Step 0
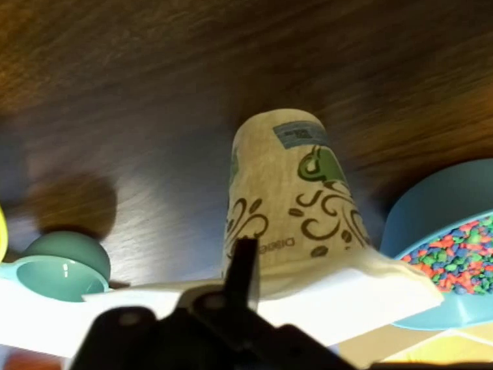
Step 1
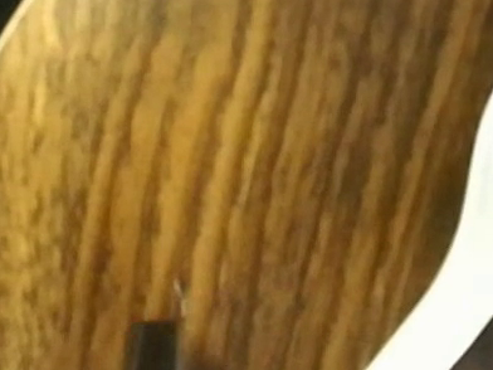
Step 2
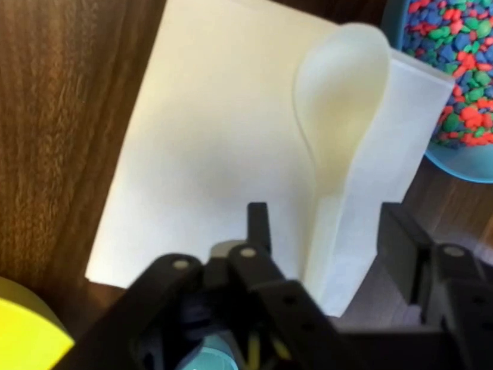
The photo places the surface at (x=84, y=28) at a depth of twenty-four centimetres.
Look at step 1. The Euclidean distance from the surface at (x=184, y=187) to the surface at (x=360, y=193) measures three centimetres.
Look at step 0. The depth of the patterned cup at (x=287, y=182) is twenty-three centimetres.
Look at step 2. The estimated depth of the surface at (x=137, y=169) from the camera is sixteen centimetres.
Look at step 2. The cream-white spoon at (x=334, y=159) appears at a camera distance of eighteen centimetres.
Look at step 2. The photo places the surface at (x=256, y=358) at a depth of ten centimetres.
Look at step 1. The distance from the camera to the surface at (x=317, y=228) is seventeen centimetres.
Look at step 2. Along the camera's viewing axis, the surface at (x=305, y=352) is eight centimetres out.
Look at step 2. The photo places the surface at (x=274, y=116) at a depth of seventeen centimetres.
